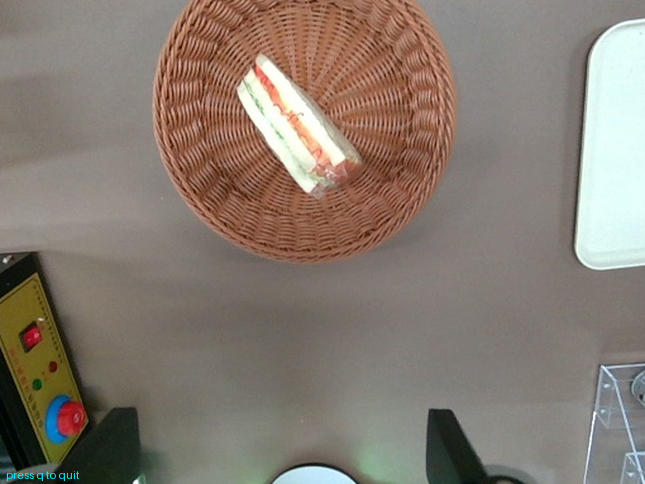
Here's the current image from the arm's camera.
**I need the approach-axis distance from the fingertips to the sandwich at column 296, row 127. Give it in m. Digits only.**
0.297

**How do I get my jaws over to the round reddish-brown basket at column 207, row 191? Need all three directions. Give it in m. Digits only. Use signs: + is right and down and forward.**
-0.109, -0.064, 0.376

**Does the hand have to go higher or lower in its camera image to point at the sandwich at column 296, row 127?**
up

